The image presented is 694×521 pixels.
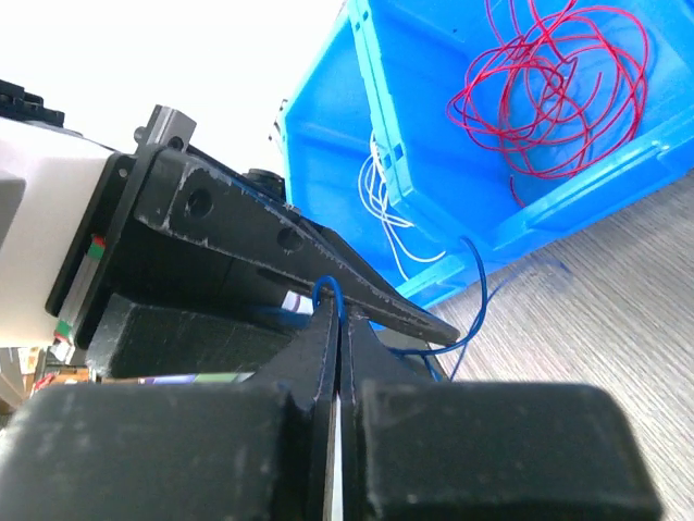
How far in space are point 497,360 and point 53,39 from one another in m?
0.71

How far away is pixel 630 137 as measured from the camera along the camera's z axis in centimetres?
25.2

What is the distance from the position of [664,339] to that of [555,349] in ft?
0.21

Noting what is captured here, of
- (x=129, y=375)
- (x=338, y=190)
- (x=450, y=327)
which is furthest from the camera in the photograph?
(x=338, y=190)

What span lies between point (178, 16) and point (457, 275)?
581 millimetres

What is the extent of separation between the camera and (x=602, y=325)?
25.8cm

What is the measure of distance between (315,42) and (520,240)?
22.85 inches

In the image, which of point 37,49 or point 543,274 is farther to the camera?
point 37,49

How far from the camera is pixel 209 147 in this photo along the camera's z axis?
77.6 centimetres

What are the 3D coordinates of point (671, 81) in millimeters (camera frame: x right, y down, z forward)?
(184, -102, 238)

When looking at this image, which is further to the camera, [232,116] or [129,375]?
[232,116]

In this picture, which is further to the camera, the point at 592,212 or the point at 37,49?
the point at 37,49

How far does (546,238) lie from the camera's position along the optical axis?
26.2cm

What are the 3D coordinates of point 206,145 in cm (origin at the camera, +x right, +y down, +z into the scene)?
(-25.6, -20.9, 77.1)

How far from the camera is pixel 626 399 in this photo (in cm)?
24.2

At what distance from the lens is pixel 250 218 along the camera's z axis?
0.13 meters

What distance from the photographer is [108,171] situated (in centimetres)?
11.8

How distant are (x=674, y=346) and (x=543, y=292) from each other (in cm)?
8.2

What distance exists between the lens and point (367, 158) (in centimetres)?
46.7

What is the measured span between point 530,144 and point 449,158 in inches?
2.84

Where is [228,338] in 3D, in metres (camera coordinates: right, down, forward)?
(-0.037, 0.024, 0.133)

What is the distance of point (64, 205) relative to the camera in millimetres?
115

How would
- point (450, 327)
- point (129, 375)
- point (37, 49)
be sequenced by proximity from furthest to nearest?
1. point (37, 49)
2. point (450, 327)
3. point (129, 375)
